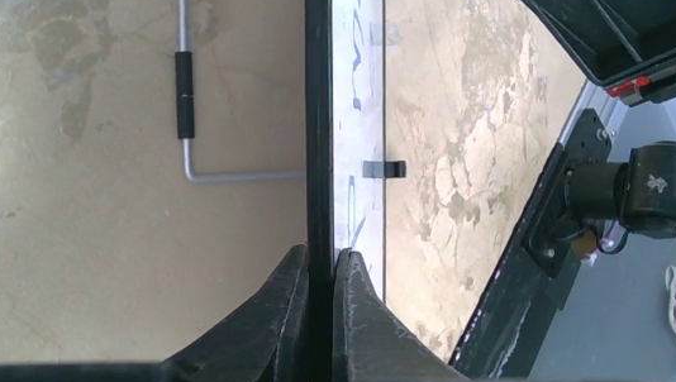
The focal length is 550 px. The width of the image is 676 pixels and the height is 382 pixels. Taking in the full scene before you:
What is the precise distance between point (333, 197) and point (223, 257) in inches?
9.88

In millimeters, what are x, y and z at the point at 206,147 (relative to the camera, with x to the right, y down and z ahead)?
(-82, -28, 344)

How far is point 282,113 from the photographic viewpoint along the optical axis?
1.238ft

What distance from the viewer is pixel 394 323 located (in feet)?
0.307

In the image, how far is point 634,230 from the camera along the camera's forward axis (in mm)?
515

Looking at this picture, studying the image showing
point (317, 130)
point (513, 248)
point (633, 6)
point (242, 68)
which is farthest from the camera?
point (513, 248)

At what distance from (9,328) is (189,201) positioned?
114 millimetres

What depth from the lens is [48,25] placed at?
0.286 meters

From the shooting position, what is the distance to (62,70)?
0.956 feet

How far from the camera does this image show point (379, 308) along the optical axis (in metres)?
0.100

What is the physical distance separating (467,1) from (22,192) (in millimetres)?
395

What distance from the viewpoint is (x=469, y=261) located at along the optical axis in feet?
1.674

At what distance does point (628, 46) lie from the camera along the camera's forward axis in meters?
0.244

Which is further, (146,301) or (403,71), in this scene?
(403,71)

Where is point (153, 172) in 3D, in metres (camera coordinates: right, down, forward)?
(-0.109, -0.011, 0.325)

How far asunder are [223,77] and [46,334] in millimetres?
178

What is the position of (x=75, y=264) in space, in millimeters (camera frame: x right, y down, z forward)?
(-143, 40, 301)

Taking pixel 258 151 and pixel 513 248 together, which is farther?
pixel 513 248

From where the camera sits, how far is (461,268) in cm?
50.4

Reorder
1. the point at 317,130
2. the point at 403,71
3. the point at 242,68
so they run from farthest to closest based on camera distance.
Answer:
the point at 403,71
the point at 242,68
the point at 317,130

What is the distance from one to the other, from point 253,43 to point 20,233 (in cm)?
17.8

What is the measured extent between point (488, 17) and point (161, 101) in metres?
0.333

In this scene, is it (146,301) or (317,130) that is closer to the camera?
(317,130)
